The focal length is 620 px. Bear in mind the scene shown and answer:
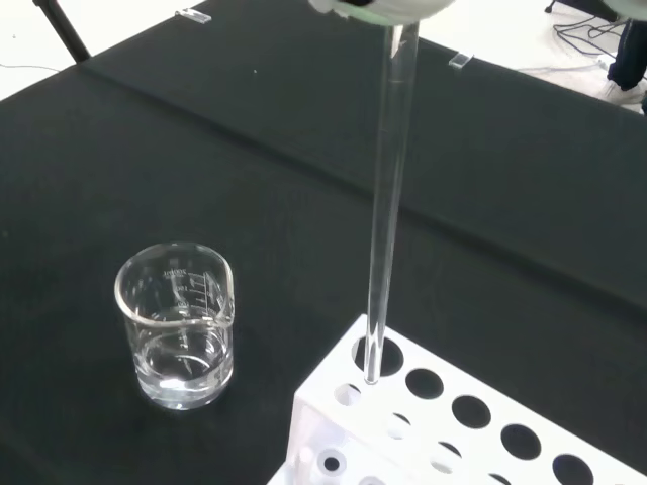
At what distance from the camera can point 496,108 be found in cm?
74.2

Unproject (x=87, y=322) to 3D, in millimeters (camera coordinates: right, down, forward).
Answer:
(-178, 59, 463)

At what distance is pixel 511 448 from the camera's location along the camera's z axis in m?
0.338

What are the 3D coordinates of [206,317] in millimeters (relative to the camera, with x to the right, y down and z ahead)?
(-84, 52, 431)

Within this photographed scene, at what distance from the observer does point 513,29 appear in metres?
2.936

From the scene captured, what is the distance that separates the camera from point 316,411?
33.4 cm

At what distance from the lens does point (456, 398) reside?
1.137 feet

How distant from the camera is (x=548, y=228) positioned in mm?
590

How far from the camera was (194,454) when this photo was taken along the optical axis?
0.396m

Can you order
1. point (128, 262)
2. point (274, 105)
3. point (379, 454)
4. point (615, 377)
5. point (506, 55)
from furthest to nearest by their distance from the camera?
1. point (506, 55)
2. point (274, 105)
3. point (615, 377)
4. point (128, 262)
5. point (379, 454)

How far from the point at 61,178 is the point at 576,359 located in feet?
1.555

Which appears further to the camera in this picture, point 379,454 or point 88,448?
point 88,448

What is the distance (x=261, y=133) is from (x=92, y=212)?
0.650 feet

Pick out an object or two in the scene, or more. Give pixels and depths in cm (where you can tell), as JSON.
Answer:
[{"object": "rod", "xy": [389, 202]}, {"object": "beaker", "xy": [177, 323]}, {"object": "rack", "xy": [334, 403], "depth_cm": 33.2}]

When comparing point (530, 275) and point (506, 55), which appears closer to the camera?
point (530, 275)

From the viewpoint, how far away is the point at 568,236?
22.98 inches

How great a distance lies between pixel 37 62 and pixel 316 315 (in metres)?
2.168

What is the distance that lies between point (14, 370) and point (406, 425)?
275 millimetres
